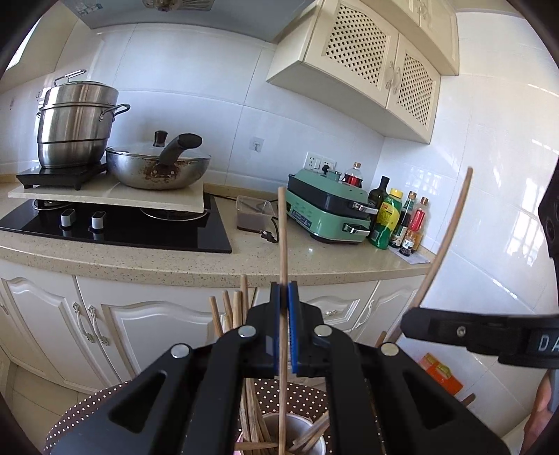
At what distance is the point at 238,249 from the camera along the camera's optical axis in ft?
1.61

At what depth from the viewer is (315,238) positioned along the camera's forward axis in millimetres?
672

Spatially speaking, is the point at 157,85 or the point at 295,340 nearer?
the point at 295,340

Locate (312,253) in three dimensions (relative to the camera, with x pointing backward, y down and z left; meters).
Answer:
(-0.575, 0.053, -0.083)

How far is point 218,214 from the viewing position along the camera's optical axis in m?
0.65

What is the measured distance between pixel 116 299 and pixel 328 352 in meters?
0.45

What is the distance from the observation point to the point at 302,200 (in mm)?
708

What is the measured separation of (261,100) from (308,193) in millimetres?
472

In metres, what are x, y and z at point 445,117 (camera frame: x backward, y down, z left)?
(-0.701, -0.568, -0.801)

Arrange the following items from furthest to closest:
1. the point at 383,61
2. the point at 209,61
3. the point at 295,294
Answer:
the point at 209,61 > the point at 383,61 > the point at 295,294

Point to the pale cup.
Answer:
[297, 425]

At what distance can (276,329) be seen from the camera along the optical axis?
82mm

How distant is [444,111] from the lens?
2.292 ft

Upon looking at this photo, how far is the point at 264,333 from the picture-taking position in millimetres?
79

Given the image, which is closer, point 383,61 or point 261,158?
point 383,61

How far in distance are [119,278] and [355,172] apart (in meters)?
0.97

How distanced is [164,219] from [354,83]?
28.75 inches

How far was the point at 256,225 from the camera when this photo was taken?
1.970 ft
